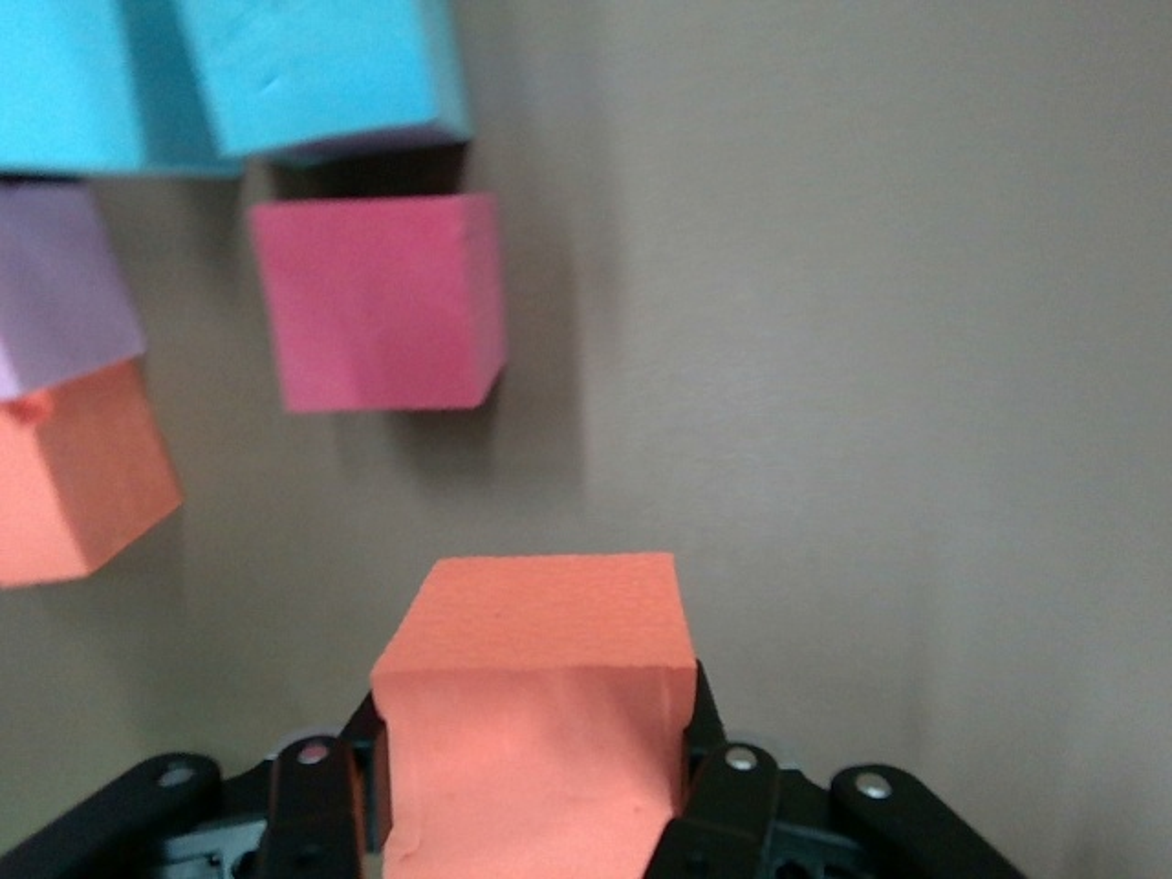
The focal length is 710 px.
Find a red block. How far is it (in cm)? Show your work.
Location: (385, 297)
Opposite edges: (375, 200), (383, 408)
Apparent size = √((383 - 375)² + (408 - 200)²) = 208 px
True size ≈ 6.0 cm
Distance = focal length · true size / apparent size = 710 · 6.0 / 208 = 20.5 cm
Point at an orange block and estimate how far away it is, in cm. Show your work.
Location: (535, 678)
Opposite edges: (383, 716), (689, 716)
Apparent size = 689 - 383 = 306 px
True size ≈ 5.5 cm
Distance = focal length · true size / apparent size = 710 · 5.5 / 306 = 12.8 cm
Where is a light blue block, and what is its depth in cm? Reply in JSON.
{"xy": [312, 81], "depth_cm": 18.1}
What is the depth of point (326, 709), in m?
0.32
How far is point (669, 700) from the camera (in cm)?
12.7
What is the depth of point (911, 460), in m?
0.28
